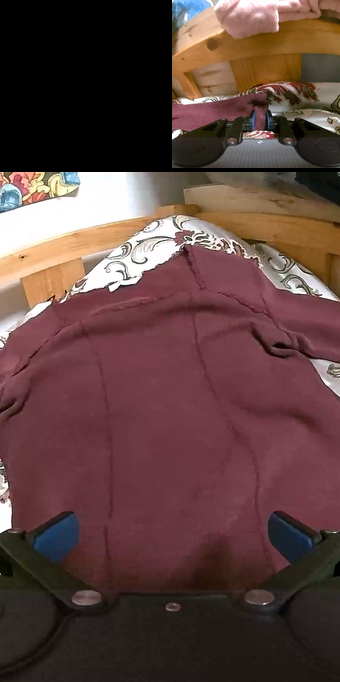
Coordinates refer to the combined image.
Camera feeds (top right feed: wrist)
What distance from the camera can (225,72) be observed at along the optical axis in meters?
0.194

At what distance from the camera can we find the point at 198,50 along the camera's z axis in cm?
13.4

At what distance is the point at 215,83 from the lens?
216 millimetres

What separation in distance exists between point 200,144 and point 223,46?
0.124 metres

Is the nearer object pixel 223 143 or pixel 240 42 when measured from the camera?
pixel 223 143

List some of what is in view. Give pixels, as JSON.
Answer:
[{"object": "bedspread", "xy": [317, 116]}]

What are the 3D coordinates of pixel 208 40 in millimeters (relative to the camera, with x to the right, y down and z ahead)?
(-73, -66, 123)

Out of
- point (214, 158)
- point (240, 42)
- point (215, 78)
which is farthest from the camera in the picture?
point (215, 78)

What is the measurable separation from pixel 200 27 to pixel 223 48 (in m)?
0.079

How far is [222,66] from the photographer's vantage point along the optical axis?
185mm

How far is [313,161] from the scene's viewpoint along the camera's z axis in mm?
29

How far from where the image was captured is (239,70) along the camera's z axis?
0.171 m

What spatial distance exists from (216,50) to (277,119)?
12.7 cm

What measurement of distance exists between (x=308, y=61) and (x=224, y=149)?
17.0 centimetres

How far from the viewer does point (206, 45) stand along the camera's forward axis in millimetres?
127

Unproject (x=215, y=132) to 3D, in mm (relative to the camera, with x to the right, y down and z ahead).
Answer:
(-31, 36, 62)

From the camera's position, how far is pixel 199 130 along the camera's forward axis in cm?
6.1

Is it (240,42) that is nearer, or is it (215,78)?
(240,42)
